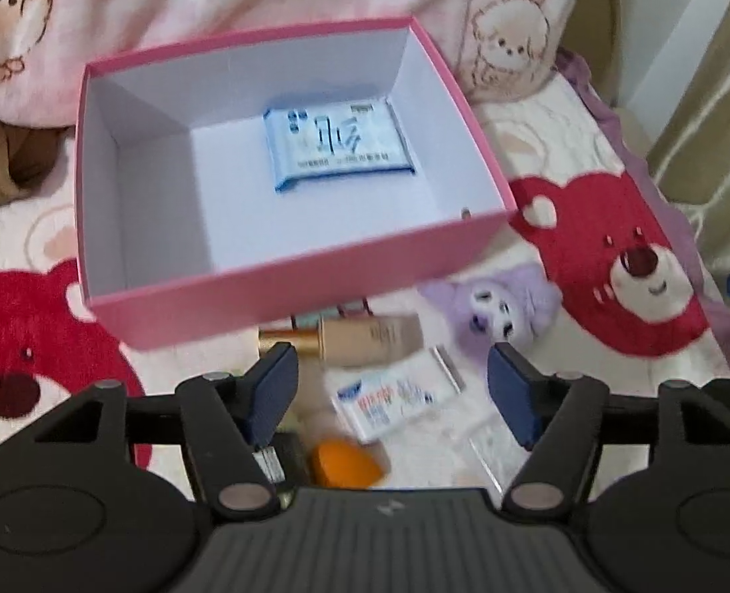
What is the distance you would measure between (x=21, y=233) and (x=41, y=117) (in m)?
0.103

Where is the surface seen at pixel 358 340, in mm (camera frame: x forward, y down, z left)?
(364, 32, 5)

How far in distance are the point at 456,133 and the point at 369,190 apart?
98mm

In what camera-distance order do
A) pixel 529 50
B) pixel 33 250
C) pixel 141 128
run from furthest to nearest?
pixel 529 50, pixel 141 128, pixel 33 250

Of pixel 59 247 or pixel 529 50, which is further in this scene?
pixel 529 50

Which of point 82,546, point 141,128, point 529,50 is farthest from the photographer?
point 529,50

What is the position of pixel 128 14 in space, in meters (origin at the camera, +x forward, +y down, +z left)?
(0.321, -0.219, 0.194)

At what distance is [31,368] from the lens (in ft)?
1.086

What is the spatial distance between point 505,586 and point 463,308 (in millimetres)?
338

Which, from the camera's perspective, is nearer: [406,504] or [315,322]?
[406,504]

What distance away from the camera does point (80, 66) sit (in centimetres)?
32.8

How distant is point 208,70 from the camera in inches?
14.62

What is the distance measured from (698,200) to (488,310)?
63.0cm

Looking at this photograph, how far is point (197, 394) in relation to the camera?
93 mm

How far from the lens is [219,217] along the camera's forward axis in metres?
0.408

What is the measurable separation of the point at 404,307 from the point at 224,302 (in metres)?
0.154

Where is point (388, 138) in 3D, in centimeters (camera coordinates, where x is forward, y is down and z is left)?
(44.7, -14.6, -2.1)

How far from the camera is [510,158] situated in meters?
0.478

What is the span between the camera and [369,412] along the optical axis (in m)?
0.351

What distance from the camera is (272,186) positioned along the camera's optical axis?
16.73 inches

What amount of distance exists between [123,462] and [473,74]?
1.611 feet

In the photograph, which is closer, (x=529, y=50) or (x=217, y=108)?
(x=217, y=108)

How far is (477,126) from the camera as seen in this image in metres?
0.345
